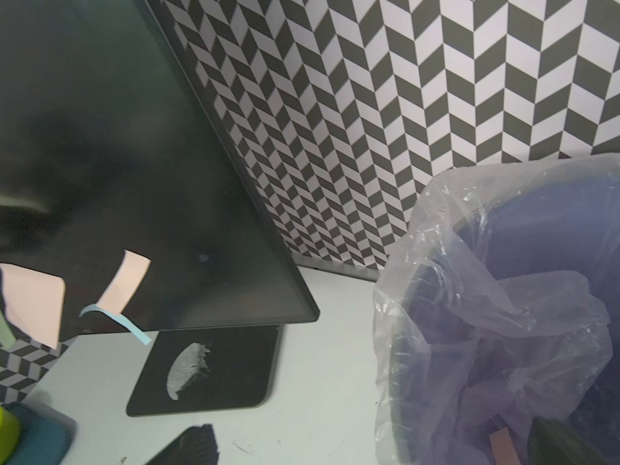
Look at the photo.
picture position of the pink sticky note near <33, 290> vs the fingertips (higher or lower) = higher
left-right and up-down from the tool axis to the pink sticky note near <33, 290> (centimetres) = 31.9 to the left and 9.6 down
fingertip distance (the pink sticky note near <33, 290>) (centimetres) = 39.5
